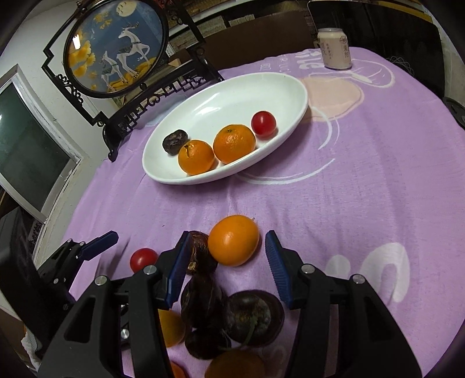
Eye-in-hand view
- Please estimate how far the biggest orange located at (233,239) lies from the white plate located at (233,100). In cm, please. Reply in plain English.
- Straight-line distance, the biggest orange located at (233,239) to the white plate located at (233,100): 26.4 cm.
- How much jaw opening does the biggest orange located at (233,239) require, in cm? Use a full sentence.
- The physical width of the biggest orange located at (233,239) comes out to 3.9 cm.
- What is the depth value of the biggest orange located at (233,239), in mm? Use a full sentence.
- The distance between the lens and the biggest orange located at (233,239) is 120 mm.
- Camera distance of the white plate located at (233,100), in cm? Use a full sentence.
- From the lens, the white plate located at (233,100) is about 29.7 cm away.
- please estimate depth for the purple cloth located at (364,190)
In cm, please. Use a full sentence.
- From the lens, the purple cloth located at (364,190) is about 11.9 cm away.
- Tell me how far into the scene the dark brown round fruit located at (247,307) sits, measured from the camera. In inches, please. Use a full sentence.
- Relative to the camera, the dark brown round fruit located at (247,307) sits at a depth of 3.6 in.
